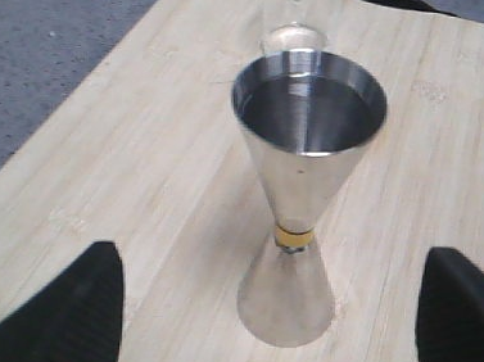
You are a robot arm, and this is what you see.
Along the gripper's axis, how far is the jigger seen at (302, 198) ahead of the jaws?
Estimated 2.9 inches.
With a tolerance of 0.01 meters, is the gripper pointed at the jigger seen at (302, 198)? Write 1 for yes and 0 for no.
0
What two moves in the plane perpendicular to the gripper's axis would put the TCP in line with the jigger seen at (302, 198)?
It's 0.4 inches to the right and 0.8 inches down in the gripper's frame.
